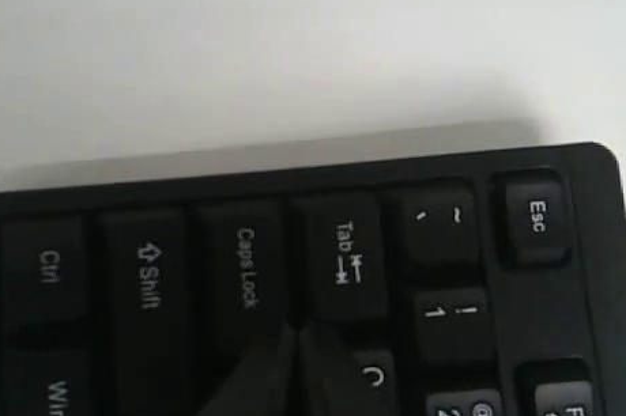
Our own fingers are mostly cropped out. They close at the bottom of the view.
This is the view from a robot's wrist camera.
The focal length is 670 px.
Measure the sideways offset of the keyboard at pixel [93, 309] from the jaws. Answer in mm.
Left: 38 millimeters
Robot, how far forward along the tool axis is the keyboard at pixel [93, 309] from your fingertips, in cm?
1.2 centimeters
